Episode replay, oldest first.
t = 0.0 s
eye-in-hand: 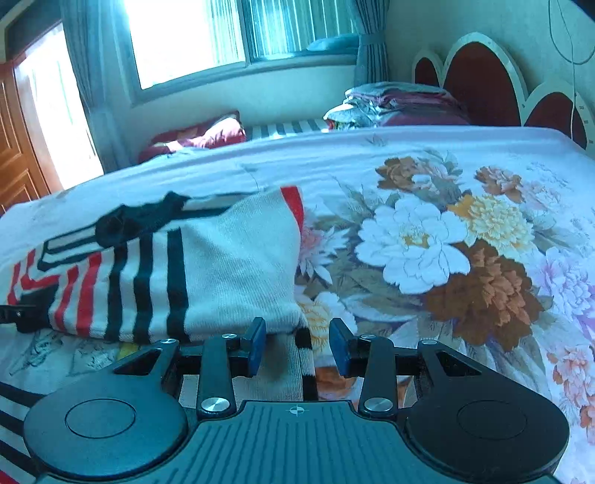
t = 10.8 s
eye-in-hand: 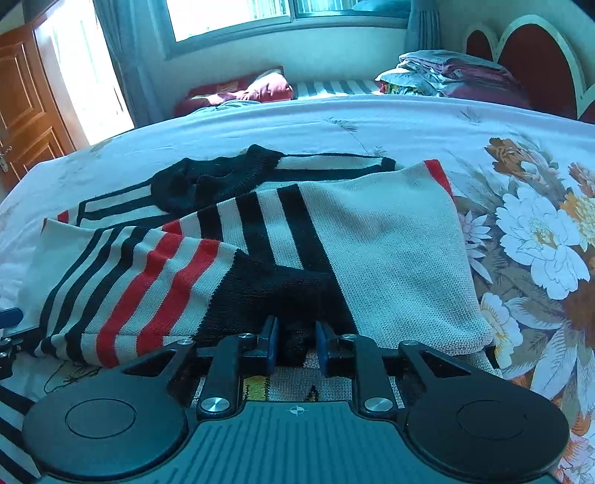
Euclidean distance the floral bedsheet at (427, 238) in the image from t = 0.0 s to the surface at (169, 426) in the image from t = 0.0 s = 27.3 centimetres
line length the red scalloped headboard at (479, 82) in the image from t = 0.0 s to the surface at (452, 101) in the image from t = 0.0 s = 30.7 centimetres
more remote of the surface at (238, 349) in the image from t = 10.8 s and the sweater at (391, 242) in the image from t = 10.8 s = the sweater at (391, 242) in the image from t = 10.8 s
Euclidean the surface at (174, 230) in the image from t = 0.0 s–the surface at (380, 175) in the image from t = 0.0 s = 28.1 centimetres
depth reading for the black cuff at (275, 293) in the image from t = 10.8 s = 16.8 centimetres
